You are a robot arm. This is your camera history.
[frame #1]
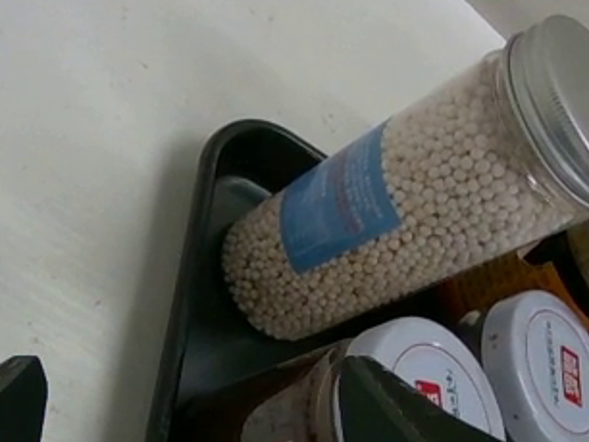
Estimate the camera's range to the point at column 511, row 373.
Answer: ~248mm
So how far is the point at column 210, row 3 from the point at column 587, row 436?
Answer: ~254mm
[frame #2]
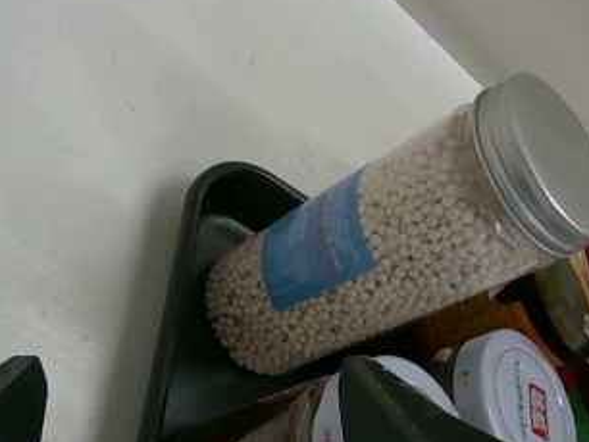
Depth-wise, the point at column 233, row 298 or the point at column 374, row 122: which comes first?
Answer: The point at column 233, row 298
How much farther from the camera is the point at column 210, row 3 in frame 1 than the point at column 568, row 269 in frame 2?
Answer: 81mm
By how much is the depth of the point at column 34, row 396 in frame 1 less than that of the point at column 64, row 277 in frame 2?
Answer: 133mm
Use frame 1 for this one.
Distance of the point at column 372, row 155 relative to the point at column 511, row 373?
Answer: ~84mm
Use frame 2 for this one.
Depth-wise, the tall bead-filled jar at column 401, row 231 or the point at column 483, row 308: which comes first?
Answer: The tall bead-filled jar at column 401, row 231
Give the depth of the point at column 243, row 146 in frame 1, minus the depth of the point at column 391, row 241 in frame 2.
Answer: 70mm
